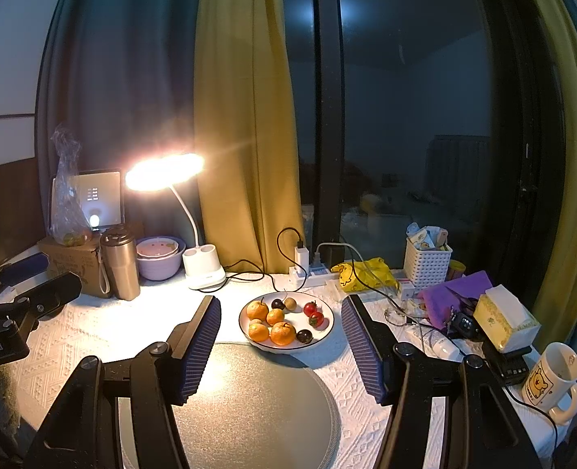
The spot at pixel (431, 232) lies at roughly 53.8 cm from the camera.
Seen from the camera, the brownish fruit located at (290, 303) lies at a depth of 50.0 cm.
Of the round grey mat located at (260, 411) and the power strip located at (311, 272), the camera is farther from the power strip.
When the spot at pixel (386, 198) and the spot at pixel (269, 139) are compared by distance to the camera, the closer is the spot at pixel (269, 139).
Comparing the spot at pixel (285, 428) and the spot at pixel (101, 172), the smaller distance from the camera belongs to the spot at pixel (285, 428).
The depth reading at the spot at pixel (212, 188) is 58.0 cm.
